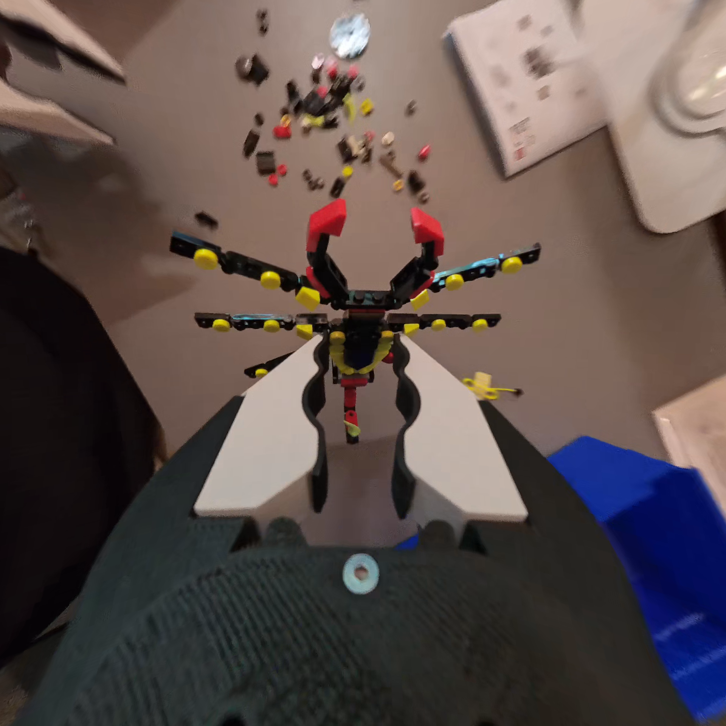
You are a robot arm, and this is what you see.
the spot at (702, 199) vs the spot at (154, 676) farther: The spot at (702, 199).
distance from camera to the grey table at (530, 314): 31 centimetres.
camera range to the spot at (548, 612): 5 centimetres.
which farther the spot at (602, 197) vs the spot at (317, 266): The spot at (602, 197).
